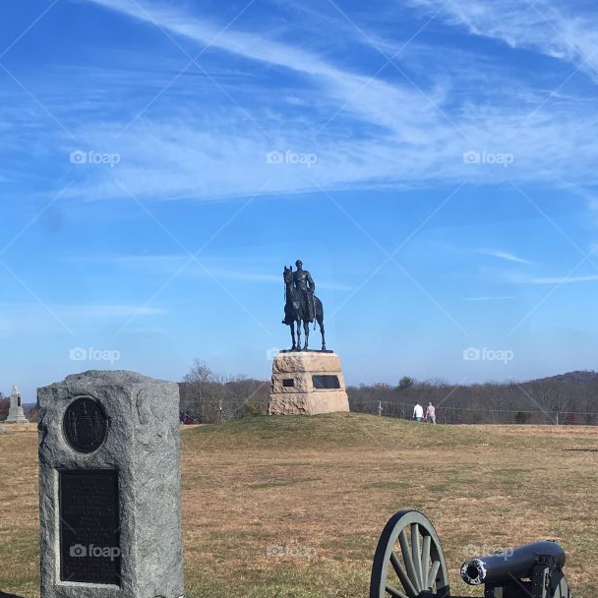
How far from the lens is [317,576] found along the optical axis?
9.17 metres

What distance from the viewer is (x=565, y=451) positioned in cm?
2499

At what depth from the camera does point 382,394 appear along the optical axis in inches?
2468

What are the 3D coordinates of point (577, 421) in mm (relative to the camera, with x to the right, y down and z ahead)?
(13501, 5964, 44113)

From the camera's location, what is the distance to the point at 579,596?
27.3 feet

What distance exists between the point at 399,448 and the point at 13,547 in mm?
16592

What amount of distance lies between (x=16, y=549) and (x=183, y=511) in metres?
3.64

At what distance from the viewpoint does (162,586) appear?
21.2 feet

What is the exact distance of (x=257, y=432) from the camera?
28.8 m

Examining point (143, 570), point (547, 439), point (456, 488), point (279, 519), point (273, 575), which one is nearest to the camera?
point (143, 570)

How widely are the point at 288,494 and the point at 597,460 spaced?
922cm

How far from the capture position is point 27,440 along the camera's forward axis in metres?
29.5

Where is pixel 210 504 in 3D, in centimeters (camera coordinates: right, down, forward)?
(-150, 349, 1524)

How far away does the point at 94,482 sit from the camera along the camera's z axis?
638 centimetres

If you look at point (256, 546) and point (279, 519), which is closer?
point (256, 546)

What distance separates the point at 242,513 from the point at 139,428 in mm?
8092

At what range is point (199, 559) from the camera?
10.3 m

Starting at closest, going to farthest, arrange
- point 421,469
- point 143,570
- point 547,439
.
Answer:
point 143,570
point 421,469
point 547,439

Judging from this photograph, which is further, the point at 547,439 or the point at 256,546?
the point at 547,439

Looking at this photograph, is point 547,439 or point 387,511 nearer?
point 387,511

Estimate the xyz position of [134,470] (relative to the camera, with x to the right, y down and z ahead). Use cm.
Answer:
(-115, 120, 624)

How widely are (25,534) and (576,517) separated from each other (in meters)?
7.77

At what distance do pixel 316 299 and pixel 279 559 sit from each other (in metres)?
22.6
